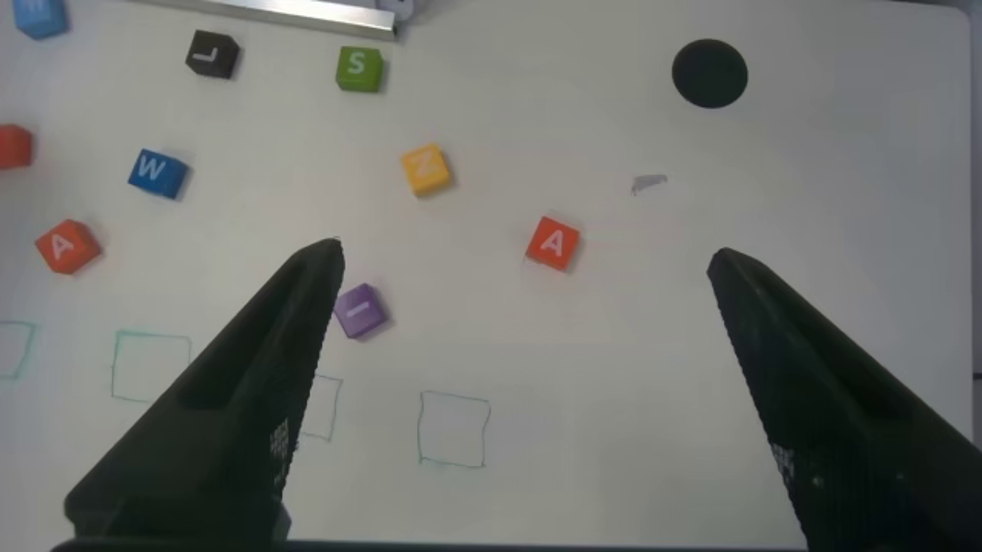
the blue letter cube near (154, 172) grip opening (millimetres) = 35
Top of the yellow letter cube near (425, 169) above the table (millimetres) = 17
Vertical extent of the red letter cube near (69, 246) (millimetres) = 16
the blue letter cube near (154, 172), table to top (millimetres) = 16
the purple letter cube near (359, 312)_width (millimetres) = 31
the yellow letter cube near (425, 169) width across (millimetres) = 31
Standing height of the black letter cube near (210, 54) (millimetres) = 17
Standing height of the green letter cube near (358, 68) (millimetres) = 18
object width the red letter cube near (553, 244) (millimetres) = 31
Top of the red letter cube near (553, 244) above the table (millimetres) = 16
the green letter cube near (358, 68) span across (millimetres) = 33
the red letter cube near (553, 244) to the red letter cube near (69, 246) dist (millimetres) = 357
